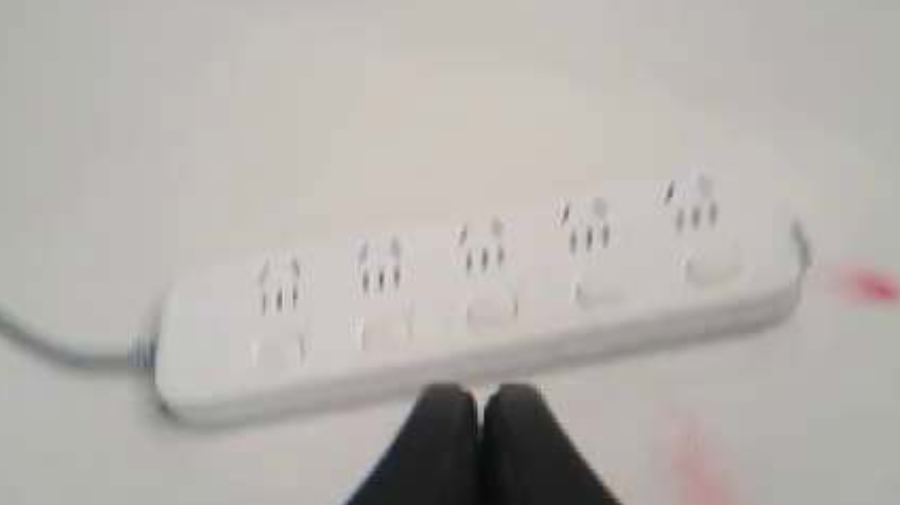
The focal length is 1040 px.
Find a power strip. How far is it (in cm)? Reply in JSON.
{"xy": [620, 266], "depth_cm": 39.4}
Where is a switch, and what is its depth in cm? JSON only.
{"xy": [489, 308], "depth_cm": 39.5}
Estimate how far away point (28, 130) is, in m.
0.540
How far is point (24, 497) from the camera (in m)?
0.413
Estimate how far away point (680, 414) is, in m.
0.381
